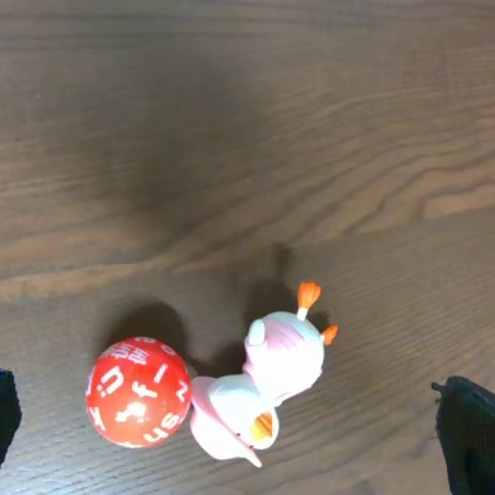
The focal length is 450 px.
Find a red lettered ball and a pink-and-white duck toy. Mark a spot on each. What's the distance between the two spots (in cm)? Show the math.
Red lettered ball: pixel (138, 392), depth: about 24.6 cm
Pink-and-white duck toy: pixel (235, 399), depth: about 27.6 cm
Offset across the image: about 5.7 cm
Depth offset = 27.6 - 24.6 = 3.0 cm
Distance = sqrt(offset across the image^2 + depth offset^2) = sqrt(5.7^2 + 3.0^2) = 6.4 cm
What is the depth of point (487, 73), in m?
0.444
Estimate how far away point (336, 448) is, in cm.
32.9
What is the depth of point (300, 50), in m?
0.399
